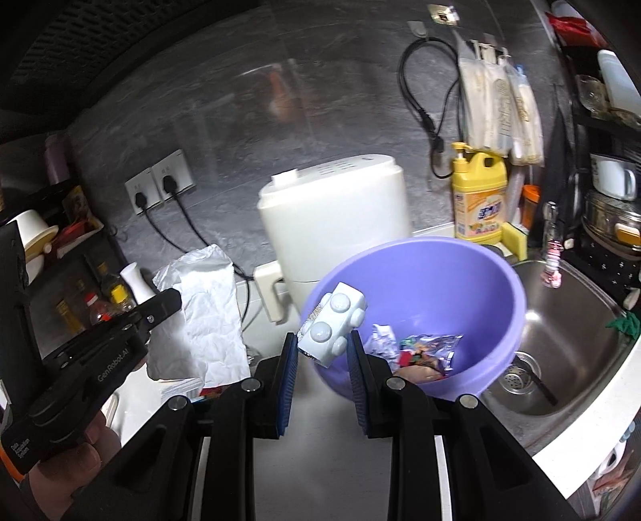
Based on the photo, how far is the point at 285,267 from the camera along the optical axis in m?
0.329

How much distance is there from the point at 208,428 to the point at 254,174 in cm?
47.3

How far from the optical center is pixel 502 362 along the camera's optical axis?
113mm

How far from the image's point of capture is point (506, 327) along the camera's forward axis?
147 mm

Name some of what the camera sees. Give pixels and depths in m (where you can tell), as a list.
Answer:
- white blister pack (337, 321): 0.126 m
- steel sink (561, 353)
- purple bowl (461, 281): 0.242 m
- yellow detergent bottle (479, 196): 0.421 m

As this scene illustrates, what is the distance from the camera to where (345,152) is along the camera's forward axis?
445 mm

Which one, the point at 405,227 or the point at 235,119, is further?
the point at 235,119

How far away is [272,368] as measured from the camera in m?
0.093

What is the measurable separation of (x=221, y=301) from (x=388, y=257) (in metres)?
0.187

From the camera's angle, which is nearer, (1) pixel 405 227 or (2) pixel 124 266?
(1) pixel 405 227

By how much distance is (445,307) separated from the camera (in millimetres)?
275

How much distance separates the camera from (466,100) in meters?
0.347

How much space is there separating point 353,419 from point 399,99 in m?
0.565

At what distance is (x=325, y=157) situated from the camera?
448mm

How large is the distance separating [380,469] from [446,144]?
58.9 centimetres

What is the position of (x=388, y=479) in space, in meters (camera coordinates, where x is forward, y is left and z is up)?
(0.189, -0.074, -0.222)

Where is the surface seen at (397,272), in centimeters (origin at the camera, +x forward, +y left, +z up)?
(28.0, -9.0, 0.2)

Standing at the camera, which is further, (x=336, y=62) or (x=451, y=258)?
(x=336, y=62)
